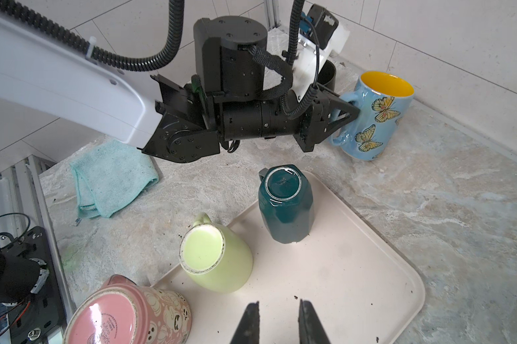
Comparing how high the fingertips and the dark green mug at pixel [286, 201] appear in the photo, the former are lower.
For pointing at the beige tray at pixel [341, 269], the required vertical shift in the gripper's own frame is down.
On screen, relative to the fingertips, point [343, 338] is lower.
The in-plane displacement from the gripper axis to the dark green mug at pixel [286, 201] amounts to 1.3 cm to the right and 4.9 cm down.
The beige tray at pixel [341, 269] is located 26.8 cm from the end effector's fingertips.
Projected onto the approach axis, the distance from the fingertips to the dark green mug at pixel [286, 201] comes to 17.6 cm.
